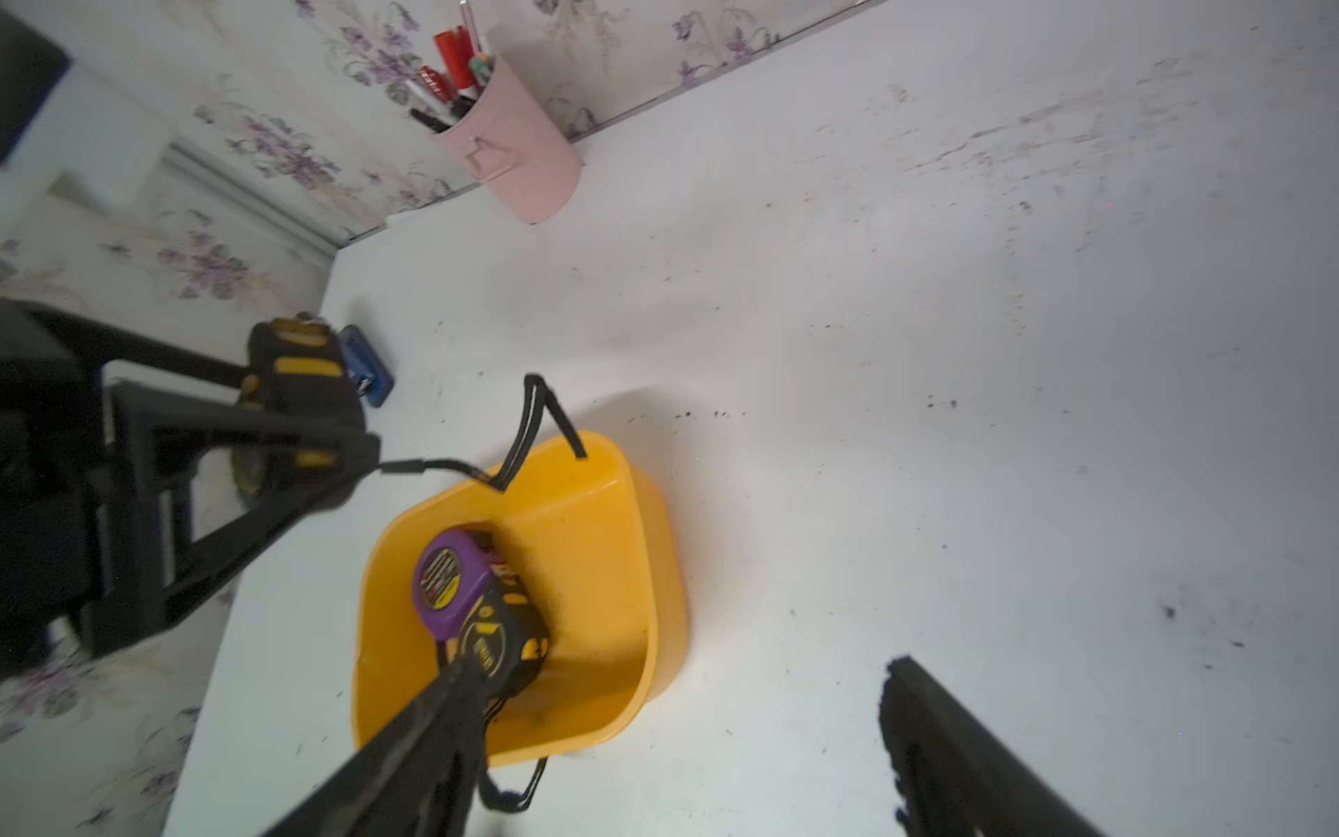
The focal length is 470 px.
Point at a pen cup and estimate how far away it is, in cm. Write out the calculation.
Position in the image: (509, 144)
Edges: (479, 181), (546, 114)
Size in the image = √((546 − 479)² + (181 − 114)²) = 95 px
Real size ≈ 8.8 cm
Distance = focal length × real size / size in the image = 470 × 8.8 / 95 = 43.5 cm
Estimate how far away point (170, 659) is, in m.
0.538
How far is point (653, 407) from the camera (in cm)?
36.2
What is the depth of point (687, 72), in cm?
48.1
